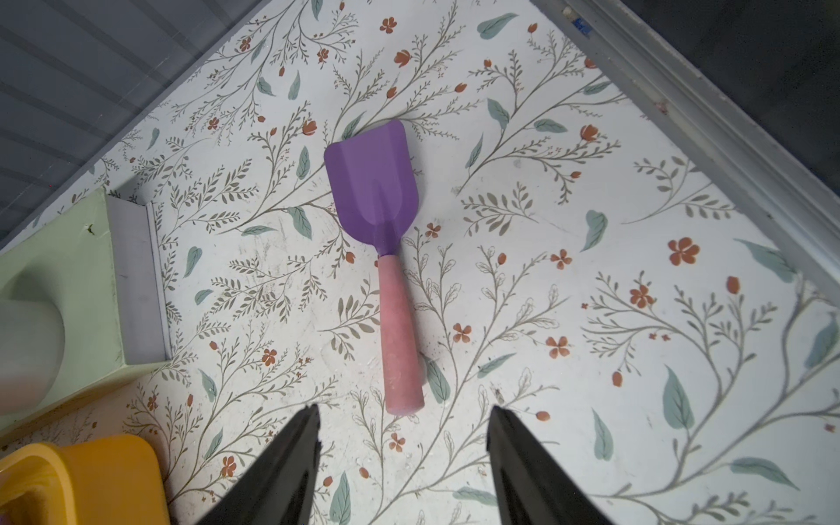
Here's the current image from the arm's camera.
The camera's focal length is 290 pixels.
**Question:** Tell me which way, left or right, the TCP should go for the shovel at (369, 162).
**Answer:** left

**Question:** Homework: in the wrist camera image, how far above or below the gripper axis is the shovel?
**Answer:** up: 4.5 cm

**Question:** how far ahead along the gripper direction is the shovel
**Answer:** approximately 18.5 cm

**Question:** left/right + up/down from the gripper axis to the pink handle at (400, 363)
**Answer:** left: 0.6 cm, down: 5.6 cm

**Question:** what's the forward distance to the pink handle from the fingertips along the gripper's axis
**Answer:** approximately 8.1 cm

